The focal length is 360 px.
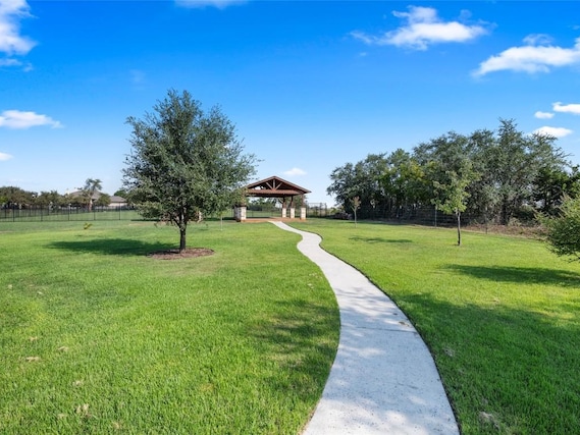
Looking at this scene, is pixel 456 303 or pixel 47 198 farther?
pixel 47 198

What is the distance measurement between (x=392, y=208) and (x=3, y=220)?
132 ft

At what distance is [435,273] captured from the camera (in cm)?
829

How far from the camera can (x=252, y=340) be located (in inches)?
164

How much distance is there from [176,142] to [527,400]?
10371mm

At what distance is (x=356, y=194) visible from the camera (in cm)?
4300

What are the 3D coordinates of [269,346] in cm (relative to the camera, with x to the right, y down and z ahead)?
(-23, 146, 399)

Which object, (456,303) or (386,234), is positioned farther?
(386,234)

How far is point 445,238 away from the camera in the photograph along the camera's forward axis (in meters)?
17.1

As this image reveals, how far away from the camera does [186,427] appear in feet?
8.42

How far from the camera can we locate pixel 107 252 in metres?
11.8

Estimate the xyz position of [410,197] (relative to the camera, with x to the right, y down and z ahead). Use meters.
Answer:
(11.75, -2.00, 35.34)

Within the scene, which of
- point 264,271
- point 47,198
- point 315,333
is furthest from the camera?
point 47,198

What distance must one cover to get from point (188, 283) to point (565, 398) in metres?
5.95

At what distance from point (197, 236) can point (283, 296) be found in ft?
38.4

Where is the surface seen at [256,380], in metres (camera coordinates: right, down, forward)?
(-0.31, 1.49, 3.23)

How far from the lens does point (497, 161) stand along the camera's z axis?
26.8m

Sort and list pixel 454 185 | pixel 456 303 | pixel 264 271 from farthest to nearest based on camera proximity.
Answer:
pixel 454 185, pixel 264 271, pixel 456 303

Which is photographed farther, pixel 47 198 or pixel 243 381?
pixel 47 198

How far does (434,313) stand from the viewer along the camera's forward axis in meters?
5.22

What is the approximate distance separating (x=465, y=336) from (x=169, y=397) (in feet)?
11.2

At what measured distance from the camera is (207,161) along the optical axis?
1081 centimetres

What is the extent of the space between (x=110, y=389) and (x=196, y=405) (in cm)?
85
